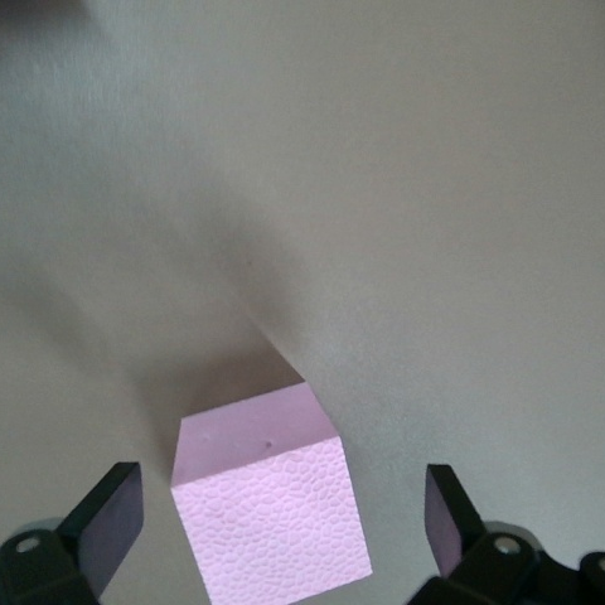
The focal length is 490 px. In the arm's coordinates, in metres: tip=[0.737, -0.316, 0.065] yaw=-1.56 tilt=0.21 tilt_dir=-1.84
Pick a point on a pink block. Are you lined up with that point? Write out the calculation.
Pink block: at (264, 497)
Going straight down, the gripper lands at: (280, 481)
Gap right in the image ≈ -0.006 m
Gap up in the image ≈ -0.006 m
Image right, in the arm's axes = (cos(yaw), sin(yaw)) = (cos(-1.56), sin(-1.56)) = (0.011, -1.000)
Image up, in the arm's axes = (-sin(yaw), cos(yaw)) = (1.000, 0.011)
Move = gap right · image right + gap up · image up = -0.006 · (0.011, -1.000) + (-0.006) · (1.000, 0.011) = (-0.006, 0.006) m
Goal = tip + move = (0.737, -0.316) + (-0.006, 0.006) = (0.731, -0.310) m
Distance to move = √((-0.006)² + 0.006²) = 0.008 m
Lined up (within 0.02 m)? 0.008 < 0.02, so yes
